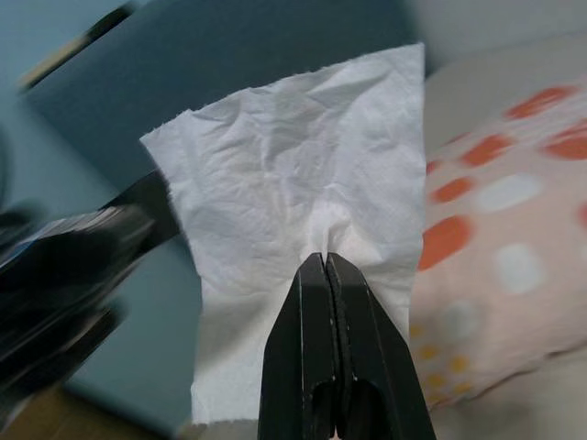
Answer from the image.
Of pixel (269,399) and the crumpled white paper tissue at pixel (299,210), the more remote from the camera is the crumpled white paper tissue at pixel (299,210).
The camera sees pixel (513,246) at a depth of 334 mm.
The crumpled white paper tissue at pixel (299,210) and pixel (513,246) sit about 293 mm from each other.
Comparing how far pixel (315,314) and pixel (228,267) are from the camera, the nearer is pixel (315,314).
The vector from pixel (269,399) to pixel (298,194) has a length of 68 mm.
Along the camera's viewing axis, pixel (574,223) is 315 mm out.
Measured from the camera, pixel (575,309) is 300 mm away.
The real-world distance between pixel (575,309) and pixel (574,223) is approximately 72 mm.
